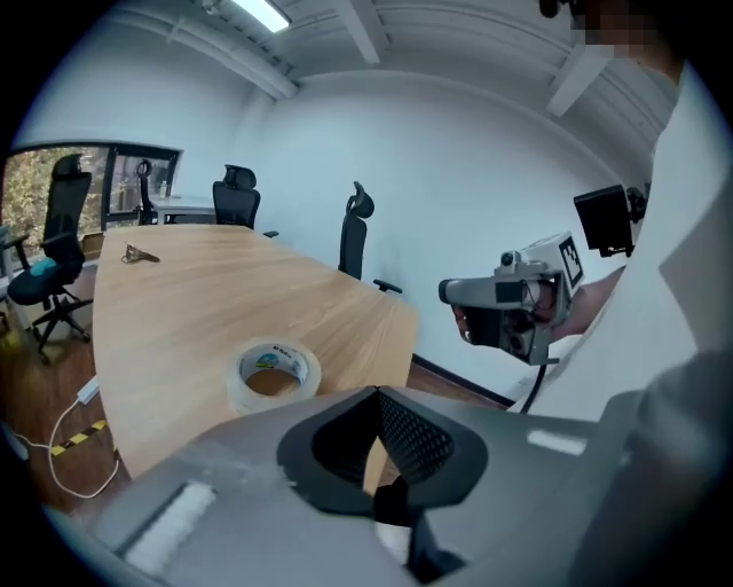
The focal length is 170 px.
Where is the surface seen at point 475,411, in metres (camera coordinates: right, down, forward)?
(0.057, 0.061, 0.076)

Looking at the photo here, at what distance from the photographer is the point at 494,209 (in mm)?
1121

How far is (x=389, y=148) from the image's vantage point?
48.12 inches

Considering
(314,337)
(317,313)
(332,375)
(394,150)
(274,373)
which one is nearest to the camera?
(274,373)

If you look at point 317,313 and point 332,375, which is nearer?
point 332,375

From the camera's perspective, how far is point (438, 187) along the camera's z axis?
1209 mm

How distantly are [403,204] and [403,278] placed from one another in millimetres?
620

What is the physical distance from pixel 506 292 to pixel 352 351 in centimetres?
27.4

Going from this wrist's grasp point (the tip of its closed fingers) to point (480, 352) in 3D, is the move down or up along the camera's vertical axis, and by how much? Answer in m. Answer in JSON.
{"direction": "down", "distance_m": 0.439}

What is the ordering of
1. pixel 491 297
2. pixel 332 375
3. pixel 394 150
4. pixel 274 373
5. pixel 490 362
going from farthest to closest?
pixel 490 362, pixel 394 150, pixel 332 375, pixel 274 373, pixel 491 297

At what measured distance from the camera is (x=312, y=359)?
209 mm

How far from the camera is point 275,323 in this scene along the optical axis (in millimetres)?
311

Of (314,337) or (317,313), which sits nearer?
(314,337)

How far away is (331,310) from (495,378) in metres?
1.784

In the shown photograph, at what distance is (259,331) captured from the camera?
274mm

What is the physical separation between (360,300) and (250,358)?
1.340ft

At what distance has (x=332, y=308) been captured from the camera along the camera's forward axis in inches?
17.81

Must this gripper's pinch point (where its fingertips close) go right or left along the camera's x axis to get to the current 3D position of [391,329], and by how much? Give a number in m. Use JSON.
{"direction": "right", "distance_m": 0.049}

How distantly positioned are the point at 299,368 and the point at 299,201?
184.6 centimetres

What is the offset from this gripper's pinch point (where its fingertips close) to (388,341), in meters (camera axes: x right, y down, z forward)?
(0.037, 0.050, 0.301)

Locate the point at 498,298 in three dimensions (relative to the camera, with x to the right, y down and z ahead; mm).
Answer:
(121, 0, 142)

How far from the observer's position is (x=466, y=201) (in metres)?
1.172

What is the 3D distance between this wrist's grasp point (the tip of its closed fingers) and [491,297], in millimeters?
124

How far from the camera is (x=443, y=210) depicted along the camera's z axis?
4.079ft

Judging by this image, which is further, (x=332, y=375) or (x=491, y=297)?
(x=332, y=375)

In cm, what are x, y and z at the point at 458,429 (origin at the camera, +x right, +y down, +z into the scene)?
(4.4, 6.5, 6.8)

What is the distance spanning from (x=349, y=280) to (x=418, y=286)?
879mm
